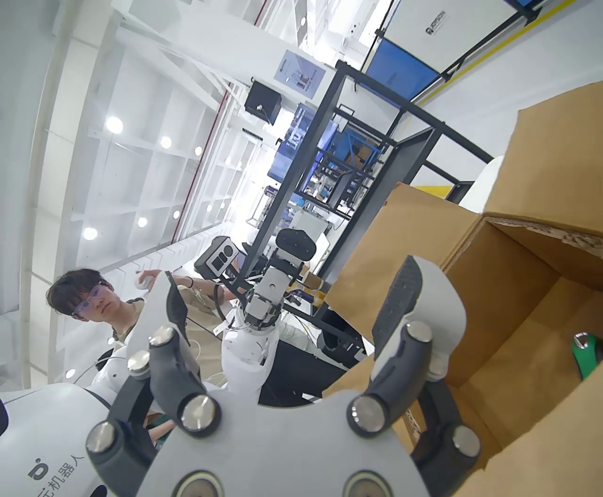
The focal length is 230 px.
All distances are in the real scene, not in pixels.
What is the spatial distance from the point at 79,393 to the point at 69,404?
27 millimetres

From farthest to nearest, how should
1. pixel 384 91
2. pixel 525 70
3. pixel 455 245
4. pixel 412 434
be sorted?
1. pixel 525 70
2. pixel 384 91
3. pixel 455 245
4. pixel 412 434

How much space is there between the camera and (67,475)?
0.778 feet

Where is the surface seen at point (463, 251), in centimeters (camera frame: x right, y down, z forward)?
(21.3, 0.6, 27.7)

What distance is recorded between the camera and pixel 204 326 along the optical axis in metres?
0.91

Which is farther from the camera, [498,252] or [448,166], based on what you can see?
[448,166]

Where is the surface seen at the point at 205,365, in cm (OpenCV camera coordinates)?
(-31.5, 42.4, 80.9)

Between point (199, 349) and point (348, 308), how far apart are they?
0.69 meters

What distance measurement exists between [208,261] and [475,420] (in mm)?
424

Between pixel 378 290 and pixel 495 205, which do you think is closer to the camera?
pixel 495 205

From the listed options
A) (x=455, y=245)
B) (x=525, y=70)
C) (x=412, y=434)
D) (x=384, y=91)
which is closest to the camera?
(x=412, y=434)

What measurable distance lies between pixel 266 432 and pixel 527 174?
0.32 m

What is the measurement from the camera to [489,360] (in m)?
0.31

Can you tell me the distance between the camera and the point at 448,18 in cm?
201.5

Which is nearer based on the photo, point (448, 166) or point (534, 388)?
point (534, 388)

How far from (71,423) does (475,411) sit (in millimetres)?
571

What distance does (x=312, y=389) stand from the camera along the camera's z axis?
0.92 metres

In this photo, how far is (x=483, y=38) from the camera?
199.8 cm

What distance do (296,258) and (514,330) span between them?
1.060 feet

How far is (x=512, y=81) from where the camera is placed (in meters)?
1.51

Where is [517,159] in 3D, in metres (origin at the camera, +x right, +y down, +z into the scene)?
(0.245, -0.097, 0.230)

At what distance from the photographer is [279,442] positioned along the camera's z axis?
0.179ft

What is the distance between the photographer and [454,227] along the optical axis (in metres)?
0.28
